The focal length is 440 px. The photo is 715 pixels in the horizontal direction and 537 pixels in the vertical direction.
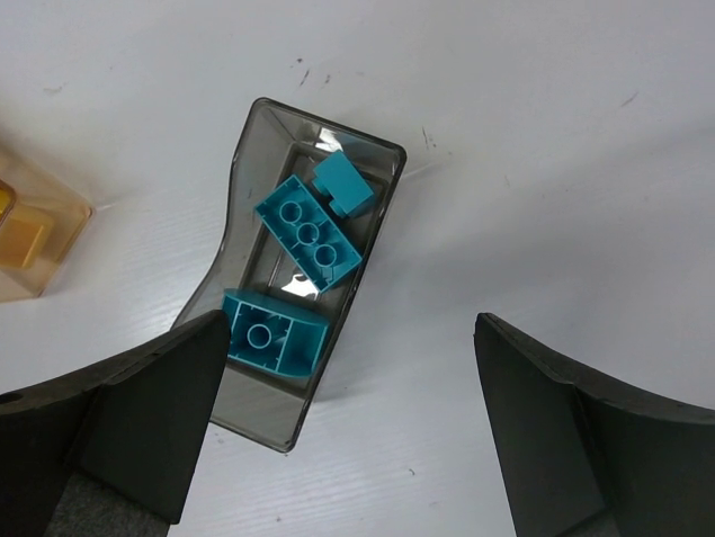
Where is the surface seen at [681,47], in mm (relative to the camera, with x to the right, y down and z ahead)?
(192, -131, 254)

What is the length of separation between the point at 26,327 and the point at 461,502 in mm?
307

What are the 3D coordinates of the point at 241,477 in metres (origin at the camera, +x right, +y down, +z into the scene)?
(-0.075, 0.135, 0.285)

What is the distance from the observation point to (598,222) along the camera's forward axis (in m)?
0.26

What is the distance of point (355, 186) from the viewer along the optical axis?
240 millimetres

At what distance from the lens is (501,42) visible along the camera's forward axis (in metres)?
0.26

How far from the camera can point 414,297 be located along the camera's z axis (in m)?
0.27

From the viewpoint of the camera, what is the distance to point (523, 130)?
0.867ft

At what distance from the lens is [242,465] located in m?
0.28

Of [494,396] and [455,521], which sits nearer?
[494,396]

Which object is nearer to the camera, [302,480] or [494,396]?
[494,396]

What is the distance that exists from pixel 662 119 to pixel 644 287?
3.96 inches

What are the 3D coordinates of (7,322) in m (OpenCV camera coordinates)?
(-0.236, 0.036, 0.299)

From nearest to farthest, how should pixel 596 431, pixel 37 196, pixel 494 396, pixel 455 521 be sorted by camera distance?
pixel 596 431 < pixel 494 396 < pixel 37 196 < pixel 455 521

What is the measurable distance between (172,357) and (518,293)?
21.3cm

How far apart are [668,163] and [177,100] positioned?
30.7 cm

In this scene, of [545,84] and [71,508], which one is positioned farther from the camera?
[545,84]

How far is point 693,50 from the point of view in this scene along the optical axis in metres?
0.25

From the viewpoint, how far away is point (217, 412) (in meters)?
0.23

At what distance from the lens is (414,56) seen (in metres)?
0.27

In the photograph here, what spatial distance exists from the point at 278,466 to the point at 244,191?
17.4 centimetres

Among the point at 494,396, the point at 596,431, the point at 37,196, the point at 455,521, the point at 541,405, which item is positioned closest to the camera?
the point at 596,431

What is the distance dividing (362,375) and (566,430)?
203 mm
